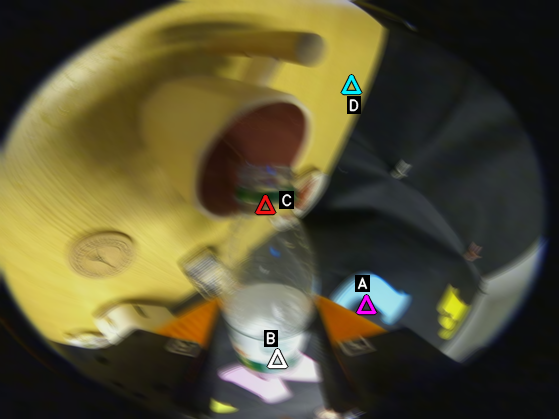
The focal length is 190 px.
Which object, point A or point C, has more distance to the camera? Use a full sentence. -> Ranking point A and point C by depth, the farther comes out as point A.
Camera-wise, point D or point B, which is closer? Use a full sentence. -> Of point D and point B, the one in front from the camera's view is point B.
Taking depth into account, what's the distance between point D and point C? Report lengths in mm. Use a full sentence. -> The distance of point D from point C is about 497 mm.
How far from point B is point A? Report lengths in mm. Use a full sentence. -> Measured point to point, point A and point B are 632 mm apart.
